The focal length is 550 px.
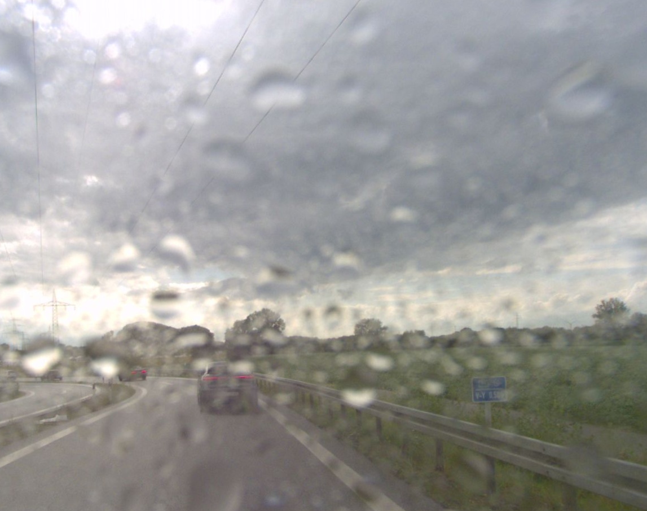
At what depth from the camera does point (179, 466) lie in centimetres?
719

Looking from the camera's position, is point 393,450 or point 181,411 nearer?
point 393,450

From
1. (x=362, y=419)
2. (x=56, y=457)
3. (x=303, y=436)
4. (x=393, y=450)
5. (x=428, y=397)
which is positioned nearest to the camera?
(x=56, y=457)

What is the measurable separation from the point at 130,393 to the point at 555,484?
27433 millimetres

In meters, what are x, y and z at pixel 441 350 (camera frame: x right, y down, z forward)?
(1.60, 1.34, 8.07)

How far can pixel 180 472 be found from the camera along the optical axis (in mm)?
6706

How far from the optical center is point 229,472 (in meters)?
6.84

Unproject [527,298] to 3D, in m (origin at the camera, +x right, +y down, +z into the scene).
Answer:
(2.64, 0.63, 8.08)

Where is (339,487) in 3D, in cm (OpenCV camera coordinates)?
(20, 276, 645)

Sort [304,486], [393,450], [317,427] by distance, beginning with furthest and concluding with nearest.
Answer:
1. [317,427]
2. [393,450]
3. [304,486]

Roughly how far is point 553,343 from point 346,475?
130 inches

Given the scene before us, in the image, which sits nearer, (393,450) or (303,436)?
(393,450)

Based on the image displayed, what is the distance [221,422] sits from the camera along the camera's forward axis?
1458cm

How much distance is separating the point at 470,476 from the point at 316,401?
11.0 m

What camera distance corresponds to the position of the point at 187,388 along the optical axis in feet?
48.0

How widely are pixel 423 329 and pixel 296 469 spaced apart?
2.65 m

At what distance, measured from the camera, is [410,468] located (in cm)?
747

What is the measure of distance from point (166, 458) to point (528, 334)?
214 inches

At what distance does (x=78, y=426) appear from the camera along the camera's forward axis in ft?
38.7

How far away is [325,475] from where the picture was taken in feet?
22.4

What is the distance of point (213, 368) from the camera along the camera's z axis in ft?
49.1

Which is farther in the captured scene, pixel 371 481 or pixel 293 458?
pixel 293 458

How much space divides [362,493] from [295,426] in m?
6.00
